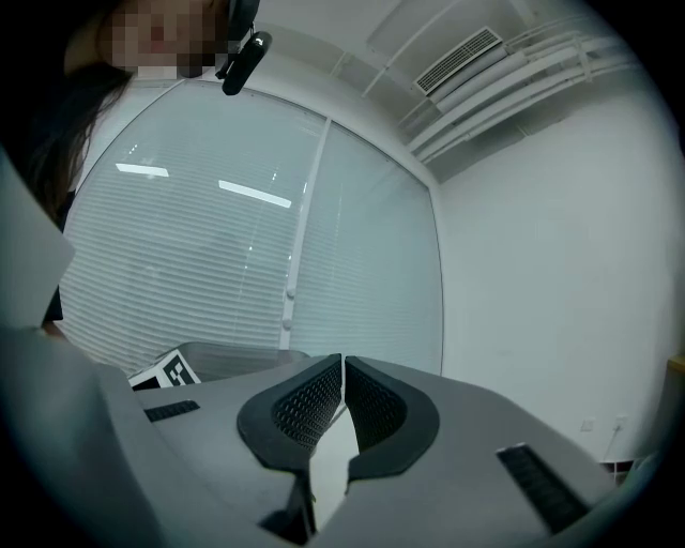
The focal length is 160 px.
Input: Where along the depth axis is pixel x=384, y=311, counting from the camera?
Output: 76.9 cm
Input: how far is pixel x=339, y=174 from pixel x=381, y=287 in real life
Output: 64.0 cm
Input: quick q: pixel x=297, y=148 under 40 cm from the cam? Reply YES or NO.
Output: NO
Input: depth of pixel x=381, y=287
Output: 78.8 cm
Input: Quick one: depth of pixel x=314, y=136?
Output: 76.0 cm
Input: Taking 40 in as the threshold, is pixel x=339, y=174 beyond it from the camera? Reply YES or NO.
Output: NO
